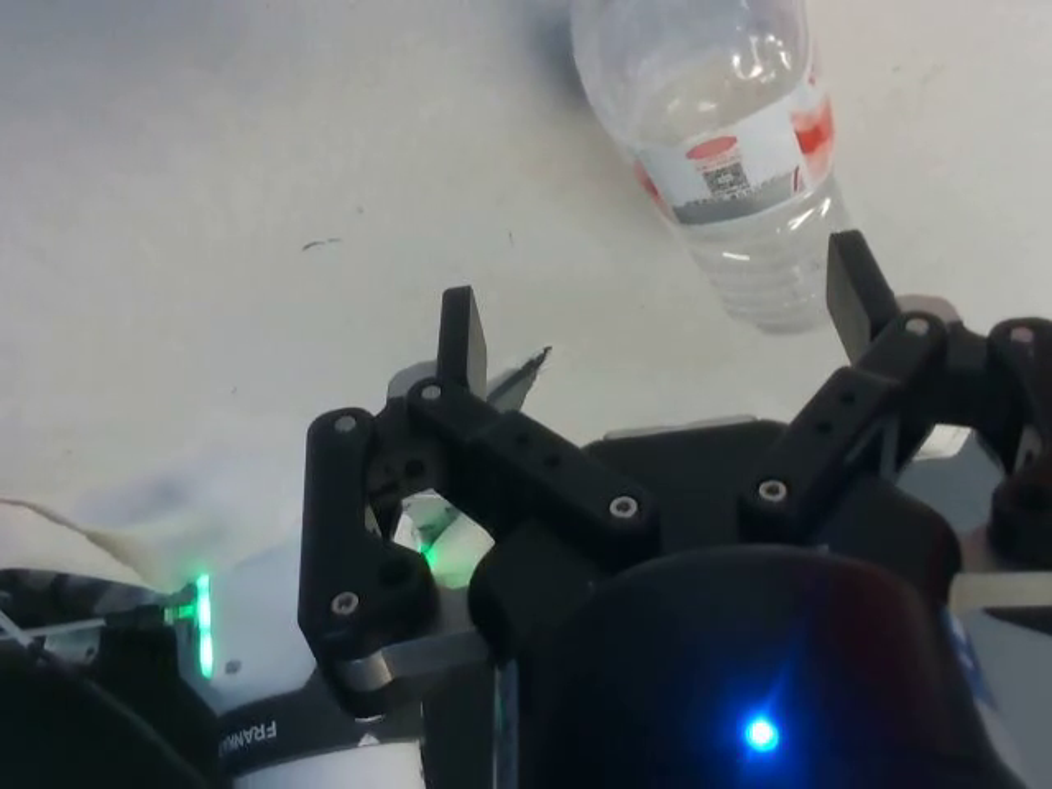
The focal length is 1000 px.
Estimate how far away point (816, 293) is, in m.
0.37
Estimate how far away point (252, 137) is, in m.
0.33
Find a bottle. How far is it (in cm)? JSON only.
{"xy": [707, 89], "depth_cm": 26.0}
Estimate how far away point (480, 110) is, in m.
0.34
